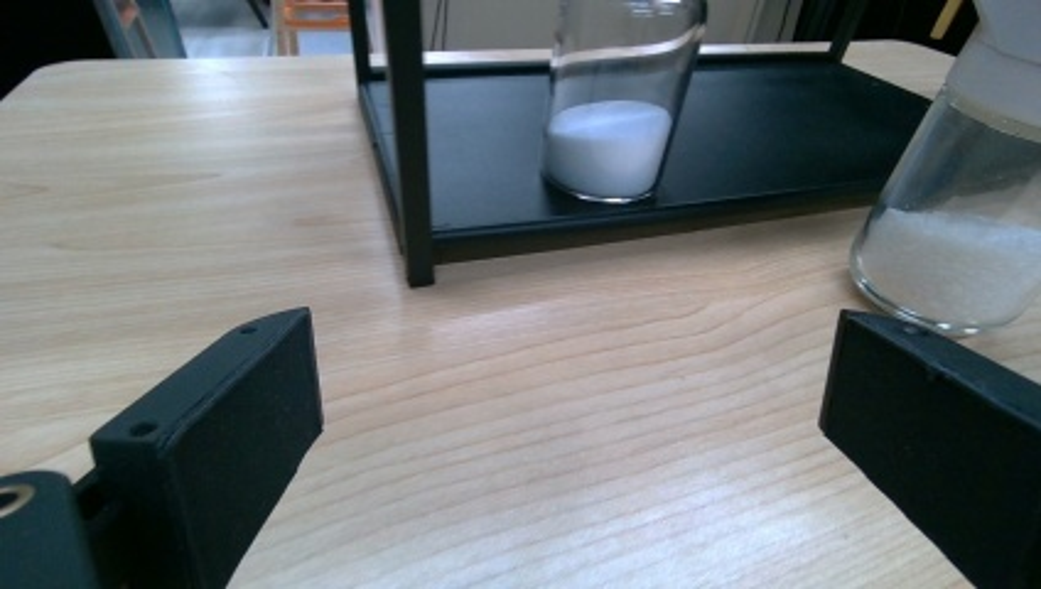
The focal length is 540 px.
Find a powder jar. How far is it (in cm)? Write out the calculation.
Pixel: (622, 94)
Edge pixels: (553, 91), (680, 104)
Size in pixels = √((680 − 553)² + (104 − 91)²) = 128 px
Physical size ≈ 5.3 cm
Distance from the camera = focal length × physical size / size in pixels = 540 × 5.3 / 128 = 22.4 cm
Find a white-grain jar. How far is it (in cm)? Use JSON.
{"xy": [963, 209], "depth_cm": 17.2}
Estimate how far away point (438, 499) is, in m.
0.14
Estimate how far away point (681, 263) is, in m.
0.23
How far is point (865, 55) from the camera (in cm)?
52.4
